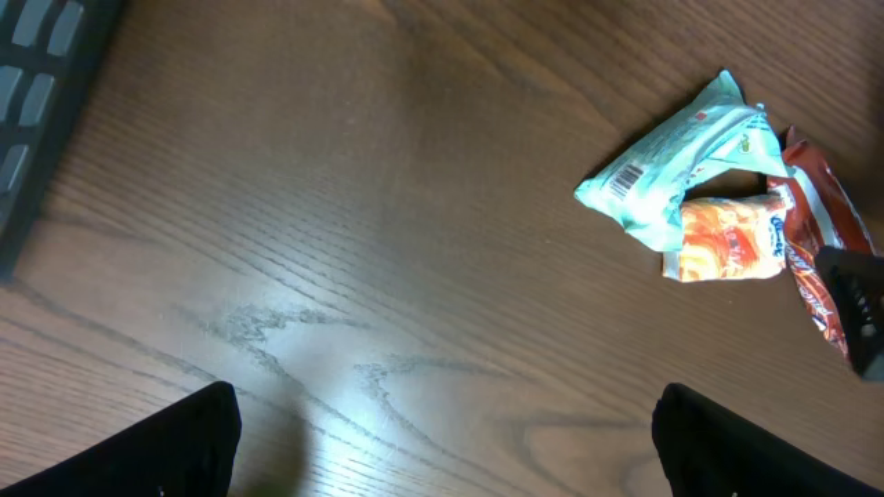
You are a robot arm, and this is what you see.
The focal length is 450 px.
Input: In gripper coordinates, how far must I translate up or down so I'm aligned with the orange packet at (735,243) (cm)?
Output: 5.2 centimetres down
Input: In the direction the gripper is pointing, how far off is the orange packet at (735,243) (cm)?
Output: 19.2 centimetres
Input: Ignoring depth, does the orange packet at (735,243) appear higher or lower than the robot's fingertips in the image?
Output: higher
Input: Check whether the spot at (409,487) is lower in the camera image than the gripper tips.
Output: yes
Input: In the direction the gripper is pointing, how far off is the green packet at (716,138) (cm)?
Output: 19.3 centimetres
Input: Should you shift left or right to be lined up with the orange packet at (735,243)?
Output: right
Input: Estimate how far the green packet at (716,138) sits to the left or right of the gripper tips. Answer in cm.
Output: 15.9 centimetres right
